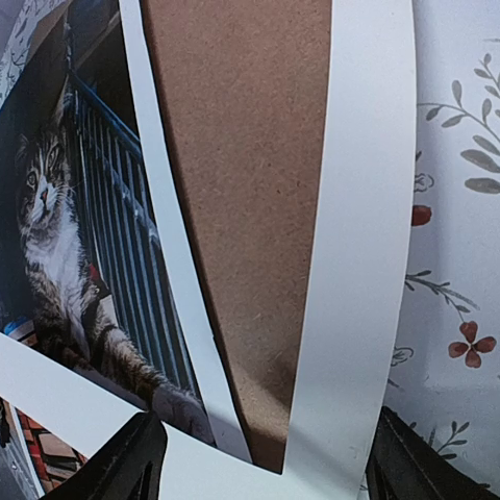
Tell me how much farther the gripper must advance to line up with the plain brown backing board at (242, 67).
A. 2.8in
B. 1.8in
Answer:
A
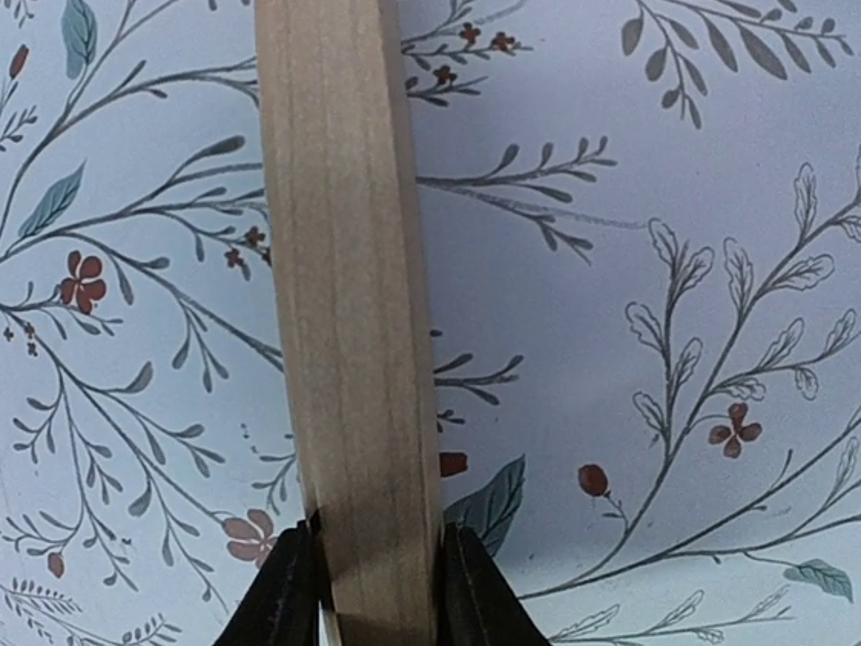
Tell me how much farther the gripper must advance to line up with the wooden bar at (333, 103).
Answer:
0.7in
